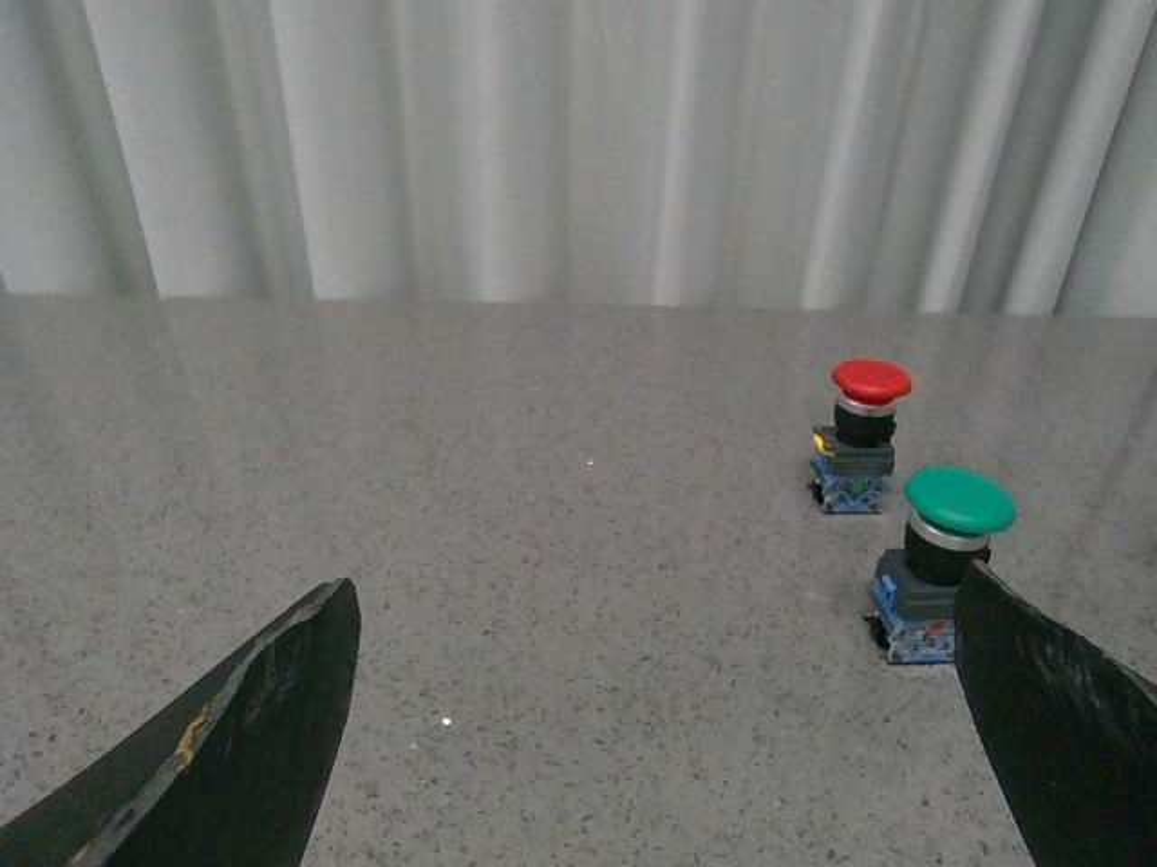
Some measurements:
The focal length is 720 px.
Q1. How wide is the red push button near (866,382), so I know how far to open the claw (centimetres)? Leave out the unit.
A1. 3.8

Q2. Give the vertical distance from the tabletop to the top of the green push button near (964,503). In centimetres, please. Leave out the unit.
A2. 7.5

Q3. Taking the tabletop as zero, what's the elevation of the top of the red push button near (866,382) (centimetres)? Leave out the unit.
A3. 7.6

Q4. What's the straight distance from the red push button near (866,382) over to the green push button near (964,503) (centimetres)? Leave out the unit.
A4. 10.6

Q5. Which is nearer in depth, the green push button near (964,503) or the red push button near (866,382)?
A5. green push button

